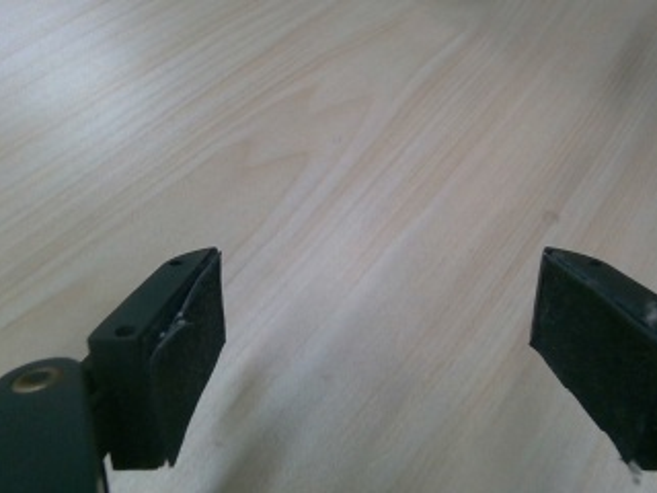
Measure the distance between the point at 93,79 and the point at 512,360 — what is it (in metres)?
0.196

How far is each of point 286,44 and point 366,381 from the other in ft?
0.509

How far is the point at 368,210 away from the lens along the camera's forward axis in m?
0.162

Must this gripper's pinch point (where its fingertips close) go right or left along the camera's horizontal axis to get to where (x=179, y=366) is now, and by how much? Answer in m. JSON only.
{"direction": "left", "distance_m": 0.037}

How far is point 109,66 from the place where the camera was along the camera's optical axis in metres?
0.193

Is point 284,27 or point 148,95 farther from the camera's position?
point 284,27

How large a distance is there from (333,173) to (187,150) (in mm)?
57

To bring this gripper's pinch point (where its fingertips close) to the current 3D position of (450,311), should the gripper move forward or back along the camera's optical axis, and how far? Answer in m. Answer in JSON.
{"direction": "forward", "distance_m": 0.030}

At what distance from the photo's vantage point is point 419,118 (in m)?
0.185

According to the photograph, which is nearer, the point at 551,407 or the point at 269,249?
the point at 551,407

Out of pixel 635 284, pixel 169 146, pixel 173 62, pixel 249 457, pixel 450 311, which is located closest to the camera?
pixel 635 284

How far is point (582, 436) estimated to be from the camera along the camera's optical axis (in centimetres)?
12.7

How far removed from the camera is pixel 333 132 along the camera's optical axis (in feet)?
0.589

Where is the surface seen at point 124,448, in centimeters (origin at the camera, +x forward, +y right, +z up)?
(6.9, -3.2, -3.1)

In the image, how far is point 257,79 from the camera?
193mm

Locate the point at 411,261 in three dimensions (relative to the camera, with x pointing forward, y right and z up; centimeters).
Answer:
(15.2, 2.8, -0.5)

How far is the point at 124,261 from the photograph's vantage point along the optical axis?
0.148 metres

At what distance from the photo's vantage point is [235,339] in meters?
0.137

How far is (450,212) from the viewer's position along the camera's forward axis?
0.533 feet

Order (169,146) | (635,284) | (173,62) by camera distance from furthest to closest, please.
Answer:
(173,62) → (169,146) → (635,284)

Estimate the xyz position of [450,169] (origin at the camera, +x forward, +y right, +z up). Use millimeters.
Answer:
(173, 48, 30)

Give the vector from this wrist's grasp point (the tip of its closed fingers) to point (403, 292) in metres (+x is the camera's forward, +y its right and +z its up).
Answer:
(0.033, 0.013, -0.008)

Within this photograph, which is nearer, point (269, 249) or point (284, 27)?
point (269, 249)

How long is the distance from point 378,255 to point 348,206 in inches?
0.88

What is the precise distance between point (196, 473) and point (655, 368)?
0.357 feet

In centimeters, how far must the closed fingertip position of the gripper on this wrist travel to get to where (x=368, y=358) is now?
3.5

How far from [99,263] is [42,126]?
7.0 cm
